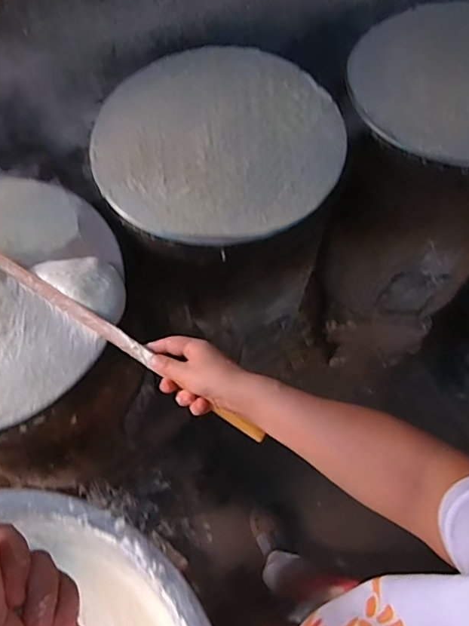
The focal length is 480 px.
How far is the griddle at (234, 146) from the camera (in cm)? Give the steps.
Edges: (88, 146), (348, 146)
True size ≈ 39.0 cm
Size in pixels = 348 − 88 = 260 px
Depth = focal length × true size ÷ size in pixels = 480 × 39.0 ÷ 260 = 72.0 cm
